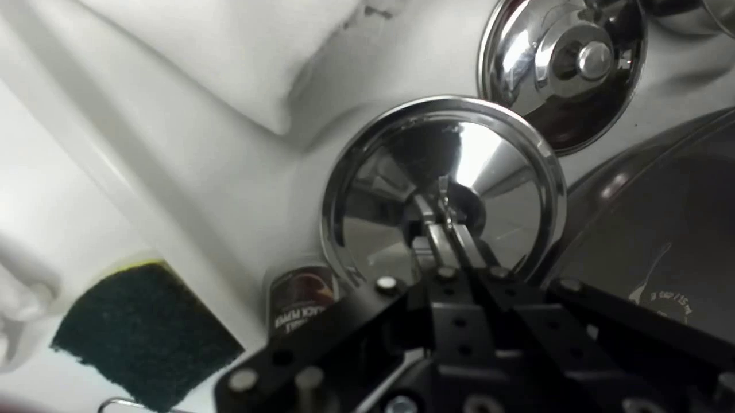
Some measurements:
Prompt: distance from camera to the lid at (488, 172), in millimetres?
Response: 177 millimetres

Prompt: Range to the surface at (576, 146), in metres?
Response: 0.217 metres

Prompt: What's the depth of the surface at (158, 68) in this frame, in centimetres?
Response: 16.5 centimetres

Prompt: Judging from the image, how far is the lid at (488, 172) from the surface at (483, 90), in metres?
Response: 0.044 metres

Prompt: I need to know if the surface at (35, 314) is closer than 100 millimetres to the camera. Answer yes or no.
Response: no

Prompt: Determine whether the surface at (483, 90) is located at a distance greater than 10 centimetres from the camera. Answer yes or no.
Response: yes

